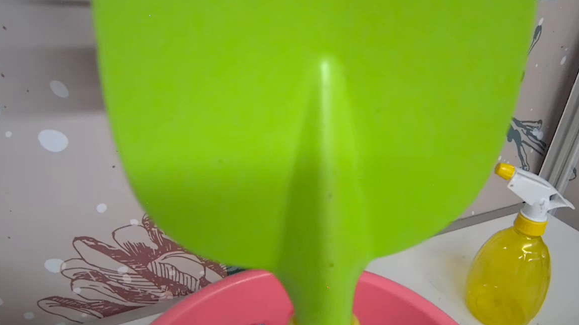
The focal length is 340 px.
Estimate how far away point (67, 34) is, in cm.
31.7
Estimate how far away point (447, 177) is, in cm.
6.6
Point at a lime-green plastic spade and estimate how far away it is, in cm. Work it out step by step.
Position in the image: (315, 49)
Edge pixels: (112, 126), (507, 126)
Size in the image = 507 - 112 = 395 px
True size ≈ 6.9 cm
Depth = focal length * true size / size in the image = 340 * 6.9 / 395 = 5.9 cm
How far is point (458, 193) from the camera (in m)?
0.067
